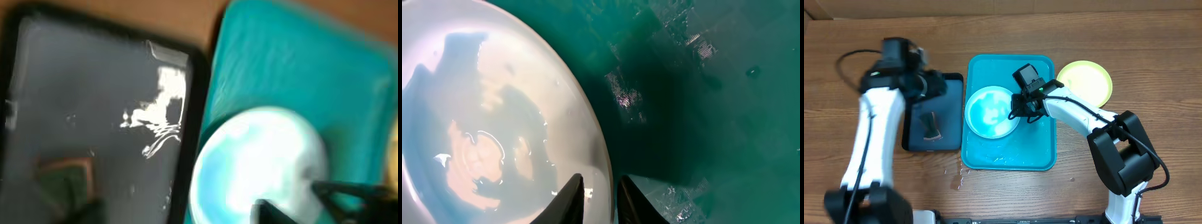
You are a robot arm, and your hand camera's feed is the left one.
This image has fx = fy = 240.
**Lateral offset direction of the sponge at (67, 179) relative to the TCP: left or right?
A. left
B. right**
A

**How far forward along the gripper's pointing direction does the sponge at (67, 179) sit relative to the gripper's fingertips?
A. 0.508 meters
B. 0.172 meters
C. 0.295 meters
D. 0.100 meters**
D

